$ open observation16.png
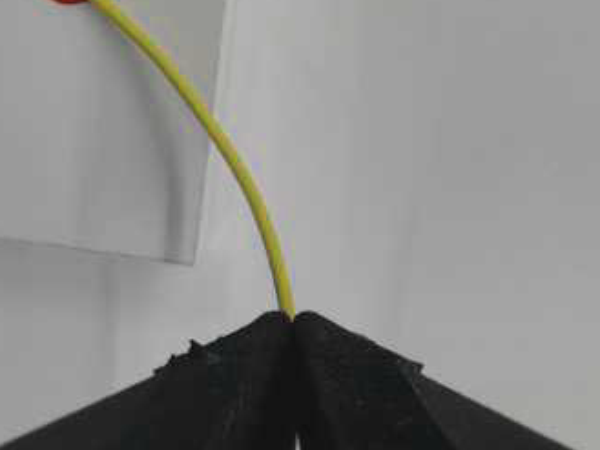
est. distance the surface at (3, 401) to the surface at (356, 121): 3 inches
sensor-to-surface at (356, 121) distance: 9 inches
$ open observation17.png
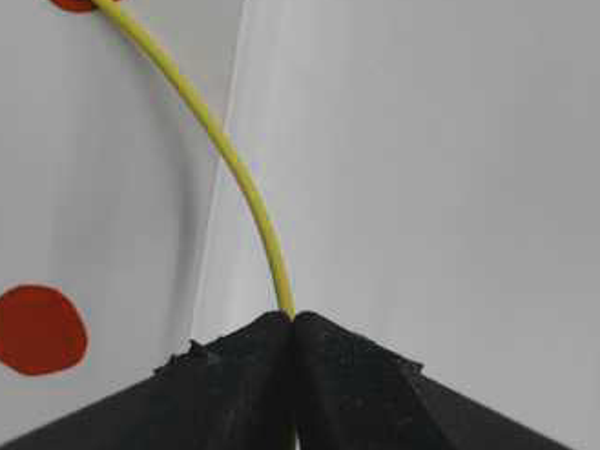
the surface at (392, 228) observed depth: 8 inches
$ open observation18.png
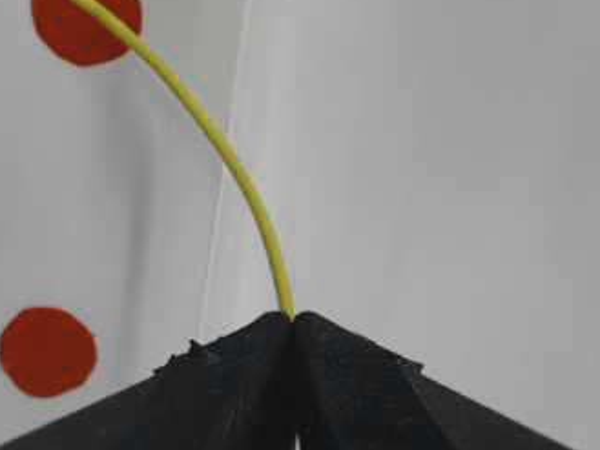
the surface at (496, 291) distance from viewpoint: 9 inches
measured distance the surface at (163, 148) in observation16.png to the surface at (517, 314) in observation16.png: 3 inches
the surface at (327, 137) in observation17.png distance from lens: 8 inches
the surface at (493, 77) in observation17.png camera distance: 8 inches
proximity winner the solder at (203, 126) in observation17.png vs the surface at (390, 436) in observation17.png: The surface at (390, 436) in observation17.png
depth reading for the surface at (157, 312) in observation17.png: 8 inches
